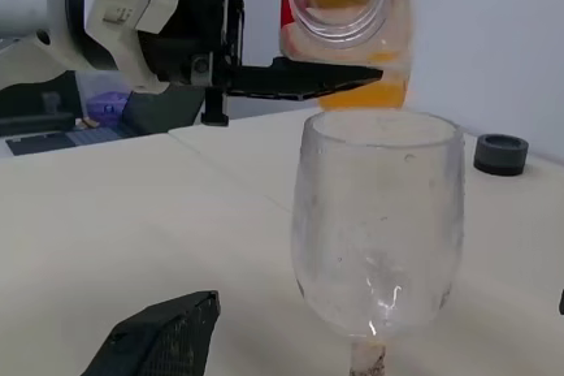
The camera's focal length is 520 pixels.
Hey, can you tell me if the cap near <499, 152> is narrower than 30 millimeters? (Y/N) N
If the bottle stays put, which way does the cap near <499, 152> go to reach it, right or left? Left
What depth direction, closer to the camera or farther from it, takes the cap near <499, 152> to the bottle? Closer
